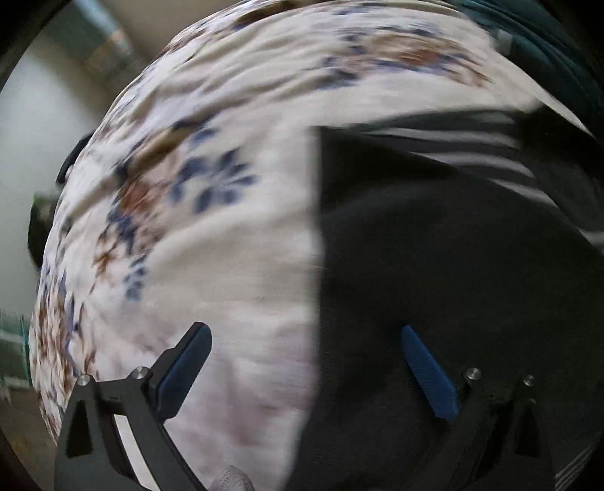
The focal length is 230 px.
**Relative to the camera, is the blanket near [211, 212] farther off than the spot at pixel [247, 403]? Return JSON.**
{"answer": true}

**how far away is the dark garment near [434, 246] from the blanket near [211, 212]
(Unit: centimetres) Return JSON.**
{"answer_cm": 13.1}

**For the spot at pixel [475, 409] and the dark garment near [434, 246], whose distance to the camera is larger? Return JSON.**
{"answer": "dark garment near [434, 246]"}

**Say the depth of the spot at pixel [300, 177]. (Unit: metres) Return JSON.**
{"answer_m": 0.133}

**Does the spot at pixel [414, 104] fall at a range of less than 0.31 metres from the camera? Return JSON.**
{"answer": true}

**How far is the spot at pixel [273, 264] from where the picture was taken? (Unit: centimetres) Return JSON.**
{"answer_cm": 12.0}

